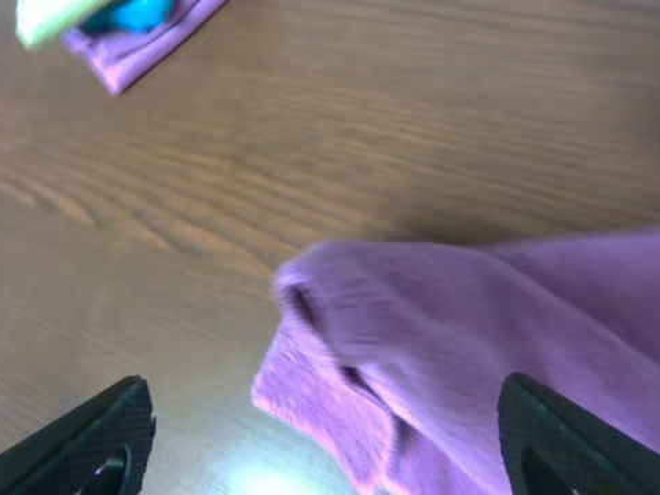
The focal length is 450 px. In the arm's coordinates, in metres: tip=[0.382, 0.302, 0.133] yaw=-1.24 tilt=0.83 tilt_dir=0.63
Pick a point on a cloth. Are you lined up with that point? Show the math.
Cloth: pixel (620, 315)
Going straight down, the gripper lands at: (394, 411)
Offset right in the picture ≈ 0.098 m
Offset up in the picture ≈ 0.040 m
Picture right, in the arm's axes = (cos(yaw), sin(yaw)) = (cos(-1.24), sin(-1.24)) = (0.325, -0.946)
Picture up, in the arm's axes = (-sin(yaw), cos(yaw)) = (0.946, 0.325)
Move = offset right × picture right + offset up × picture up = 0.098 × (0.325, -0.946) + 0.040 × (0.946, 0.325) = (0.070, -0.080) m
New position = tip + move = (0.382, 0.302) + (0.070, -0.080) = (0.452, 0.222) m
Length of the move = √(0.070² + (-0.080)²) = 0.106 m
Lined up (within 0.02 m)? 0.106 ≥ 0.02, so no
